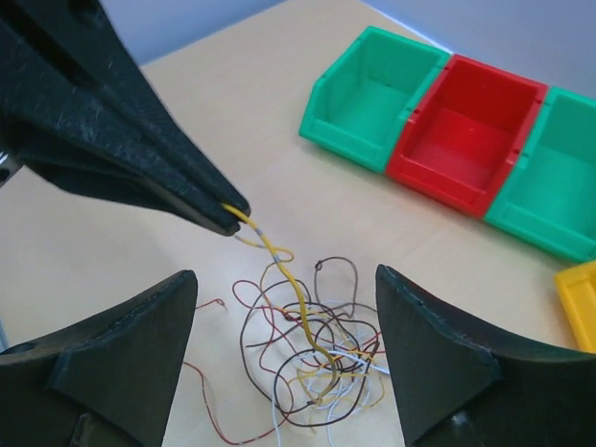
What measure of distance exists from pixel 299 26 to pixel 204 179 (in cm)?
62.0

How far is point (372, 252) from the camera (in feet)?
1.396

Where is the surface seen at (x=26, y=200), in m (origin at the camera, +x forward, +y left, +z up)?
(0.477, 0.345, 0.029)

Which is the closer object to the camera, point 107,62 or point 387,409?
point 107,62

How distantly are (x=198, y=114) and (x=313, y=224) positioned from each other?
0.821 feet

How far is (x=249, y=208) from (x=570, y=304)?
0.356 m

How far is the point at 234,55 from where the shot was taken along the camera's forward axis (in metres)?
0.621

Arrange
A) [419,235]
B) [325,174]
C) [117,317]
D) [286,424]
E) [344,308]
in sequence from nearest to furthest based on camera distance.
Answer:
1. [117,317]
2. [286,424]
3. [344,308]
4. [419,235]
5. [325,174]

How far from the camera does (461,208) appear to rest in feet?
1.387

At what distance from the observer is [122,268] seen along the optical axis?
16.72 inches

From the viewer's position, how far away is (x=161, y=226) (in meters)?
0.452

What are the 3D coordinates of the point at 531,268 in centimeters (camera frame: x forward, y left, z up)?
(41.0, -25.5, -4.9)

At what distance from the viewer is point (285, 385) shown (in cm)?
35.4

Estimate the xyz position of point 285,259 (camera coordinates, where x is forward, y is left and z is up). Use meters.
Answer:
(0.425, 0.014, -0.040)

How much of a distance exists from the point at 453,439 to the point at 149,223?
0.435m

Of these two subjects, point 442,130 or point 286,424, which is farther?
point 442,130

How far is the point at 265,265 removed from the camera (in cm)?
42.1

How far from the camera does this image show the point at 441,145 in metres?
0.500

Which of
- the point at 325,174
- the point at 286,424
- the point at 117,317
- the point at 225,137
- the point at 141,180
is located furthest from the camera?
the point at 225,137

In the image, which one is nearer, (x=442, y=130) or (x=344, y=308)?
(x=344, y=308)

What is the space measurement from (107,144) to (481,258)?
40.6cm

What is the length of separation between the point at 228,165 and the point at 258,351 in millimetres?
244

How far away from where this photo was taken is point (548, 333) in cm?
37.2
